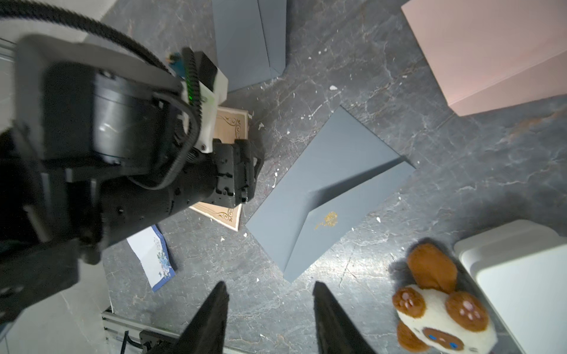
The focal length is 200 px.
> Does reaching the envelope mean moving the hand left or right?
right
> What's the camera's distance to the envelope in millimetres? Roughly is fine.
about 260 mm
